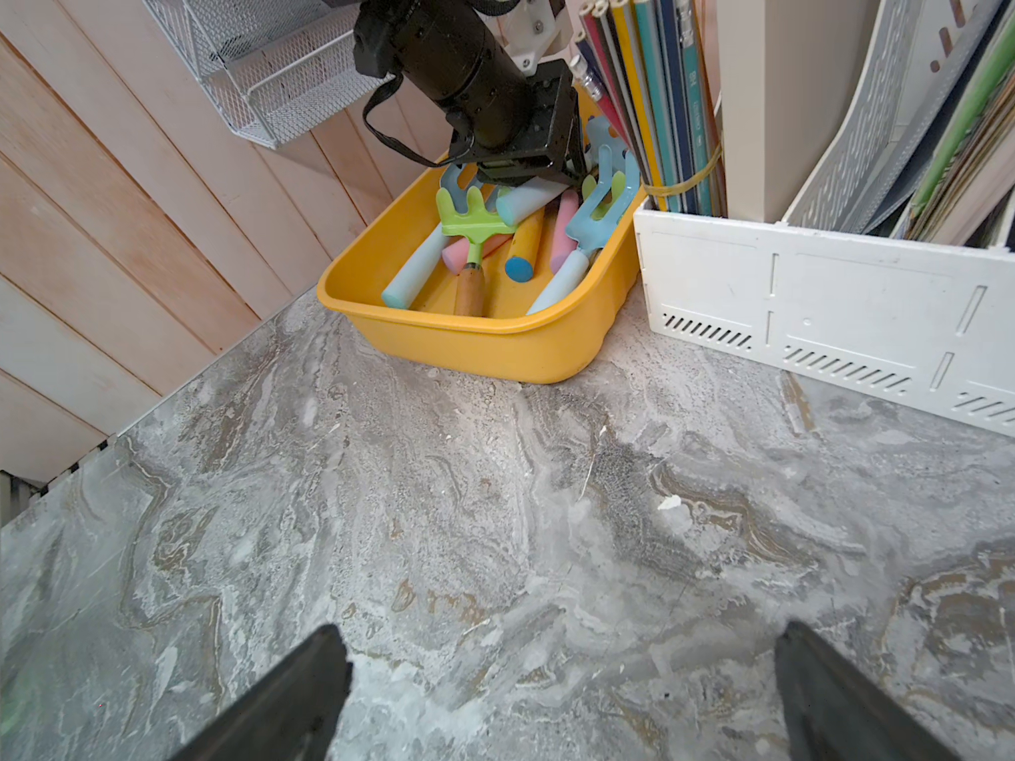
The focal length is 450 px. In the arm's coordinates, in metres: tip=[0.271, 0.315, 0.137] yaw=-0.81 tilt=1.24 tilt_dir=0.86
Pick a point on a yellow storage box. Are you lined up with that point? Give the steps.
Yellow storage box: at (476, 340)
Going straight down, the gripper lands at: (654, 751)
Offset right in the image: about -0.083 m
Offset up in the image: about 0.202 m
Image right, in the arm's axes = (cos(yaw), sin(yaw)) = (cos(-0.81), sin(-0.81)) = (0.689, -0.724)
Image up, in the arm's axes = (-sin(yaw), cos(yaw)) = (0.724, 0.689)
Move = offset right * image right + offset up * image up = -0.083 * (0.689, -0.724) + 0.202 * (0.724, 0.689) = (0.089, 0.199) m
Goal = tip + move = (0.271, 0.315) + (0.089, 0.199) = (0.360, 0.514) m
Distance to move = sqrt(0.089^2 + 0.199^2) = 0.218 m
Lined up (within 0.02 m)? 0.218 >= 0.02, so no
